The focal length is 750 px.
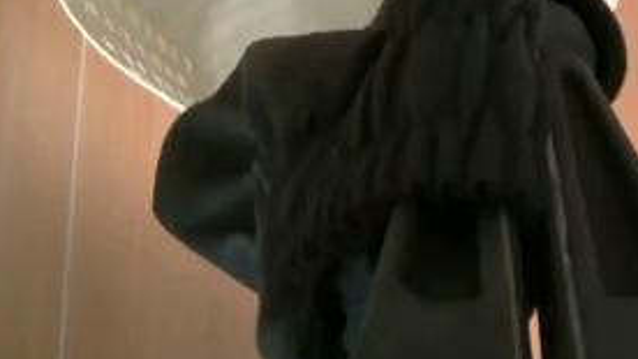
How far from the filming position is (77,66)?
2.991 ft

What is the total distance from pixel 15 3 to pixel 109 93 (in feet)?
0.538

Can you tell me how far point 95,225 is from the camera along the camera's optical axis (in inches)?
34.32

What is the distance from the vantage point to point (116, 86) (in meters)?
0.902

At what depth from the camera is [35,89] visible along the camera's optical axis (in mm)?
909

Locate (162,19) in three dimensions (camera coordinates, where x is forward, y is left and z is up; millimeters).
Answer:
(781, 153, 161)

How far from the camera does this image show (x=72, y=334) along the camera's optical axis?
85.2 cm

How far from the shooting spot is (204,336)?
2.756ft

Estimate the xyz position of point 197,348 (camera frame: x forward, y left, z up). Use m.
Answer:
(0.838, 0.121, -0.173)

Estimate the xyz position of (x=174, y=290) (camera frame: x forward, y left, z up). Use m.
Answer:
(0.852, 0.147, -0.115)

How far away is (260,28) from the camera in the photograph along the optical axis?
0.877 metres

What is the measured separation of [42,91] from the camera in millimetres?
908

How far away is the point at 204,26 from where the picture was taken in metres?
0.866
